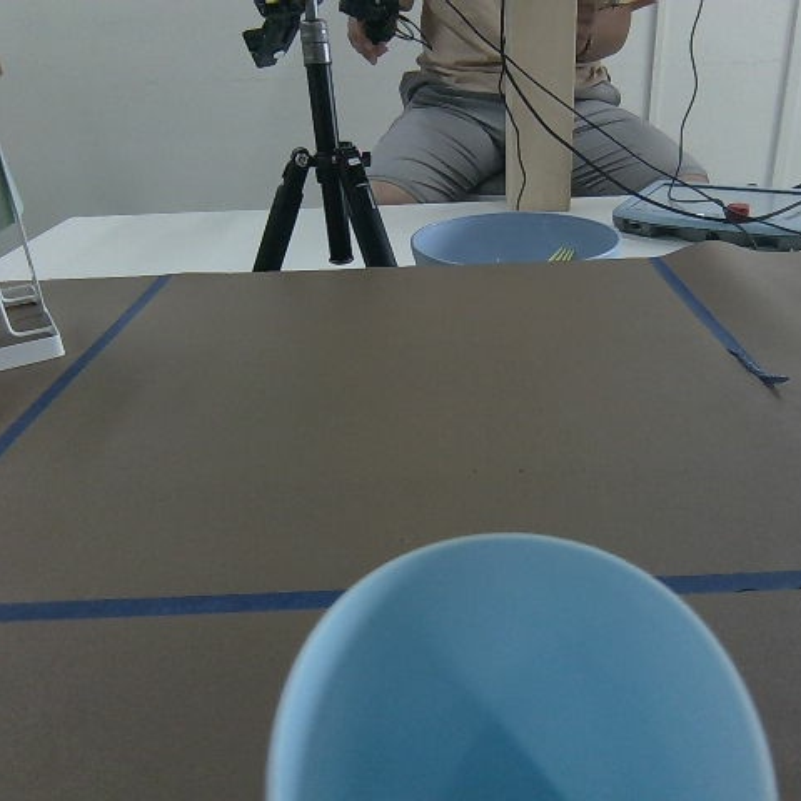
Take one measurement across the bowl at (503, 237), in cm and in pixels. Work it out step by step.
Actual size ≈ 19.7 cm
Opposite edges: (411, 240), (617, 233)
Apparent size = sqrt((617 - 411)^2 + (240 - 233)^2) = 206 px
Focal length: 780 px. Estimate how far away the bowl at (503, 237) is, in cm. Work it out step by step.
Distance from the camera = focal length * actual size / apparent size = 780 * 19.7 / 206 = 74.6 cm
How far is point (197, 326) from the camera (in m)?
0.537
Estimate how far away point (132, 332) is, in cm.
52.8
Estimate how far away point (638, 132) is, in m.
1.410
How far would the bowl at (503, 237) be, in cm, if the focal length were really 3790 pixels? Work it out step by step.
Distance from the camera = focal length * actual size / apparent size = 3790 * 19.7 / 206 = 362.4 cm
